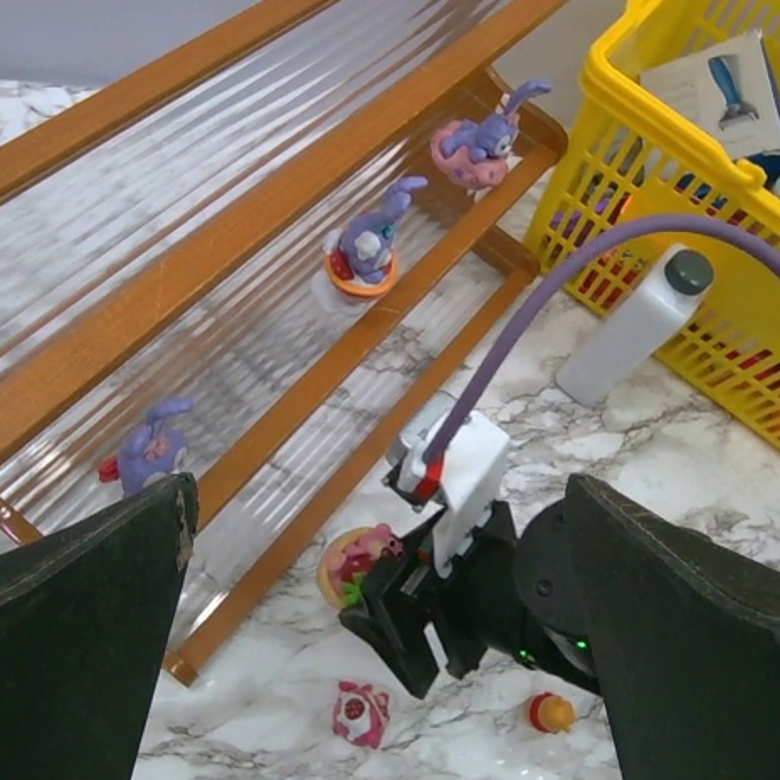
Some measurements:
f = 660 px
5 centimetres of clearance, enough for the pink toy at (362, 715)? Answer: yes
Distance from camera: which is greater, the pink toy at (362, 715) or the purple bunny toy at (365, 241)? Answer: The pink toy, by depth.
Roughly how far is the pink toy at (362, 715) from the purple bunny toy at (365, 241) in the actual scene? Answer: Somewhere around 12.0 inches.
